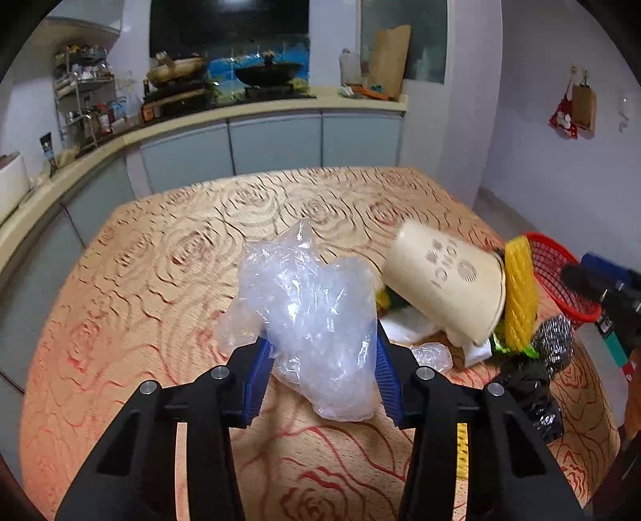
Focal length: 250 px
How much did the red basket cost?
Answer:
I can't tell its price from a photo.
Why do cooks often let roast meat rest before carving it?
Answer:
So it keeps more of its juices
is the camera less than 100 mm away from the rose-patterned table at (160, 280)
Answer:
No.
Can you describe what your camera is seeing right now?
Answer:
My black and blue gripper is reaching over a rose-patterned table with a plastic bag, a paper cup and other odds and ends, with a kitchen counter and stove behind it.
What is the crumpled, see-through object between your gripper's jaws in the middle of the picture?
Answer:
A clear plastic bag
